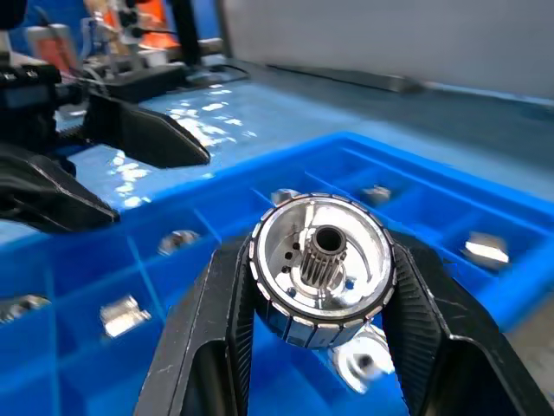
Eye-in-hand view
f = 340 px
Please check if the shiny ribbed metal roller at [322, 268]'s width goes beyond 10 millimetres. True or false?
True.
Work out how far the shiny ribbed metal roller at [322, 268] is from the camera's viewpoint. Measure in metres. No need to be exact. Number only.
0.08
